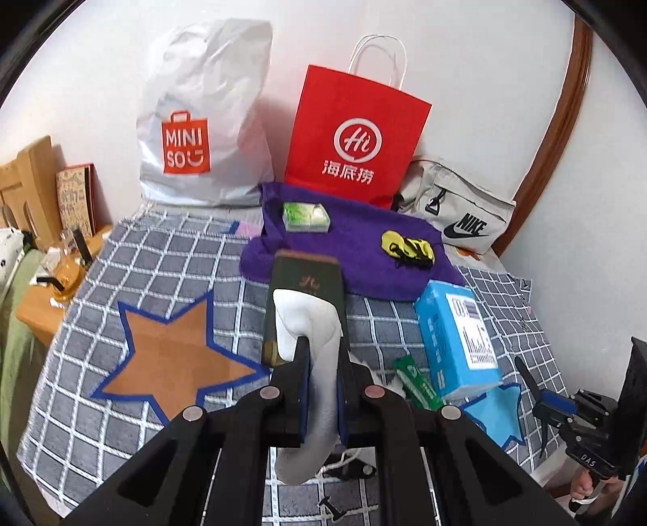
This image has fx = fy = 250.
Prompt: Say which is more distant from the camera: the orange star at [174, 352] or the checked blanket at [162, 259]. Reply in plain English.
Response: For the orange star at [174, 352] versus the checked blanket at [162, 259], the deeper object is the checked blanket.

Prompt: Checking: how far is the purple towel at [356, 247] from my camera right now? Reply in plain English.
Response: The purple towel at [356, 247] is at a depth of 418 millimetres.

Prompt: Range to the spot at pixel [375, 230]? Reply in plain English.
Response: Judging by eye, the spot at pixel [375, 230] is 466 millimetres from the camera.

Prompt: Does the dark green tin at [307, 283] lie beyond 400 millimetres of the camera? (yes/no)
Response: no

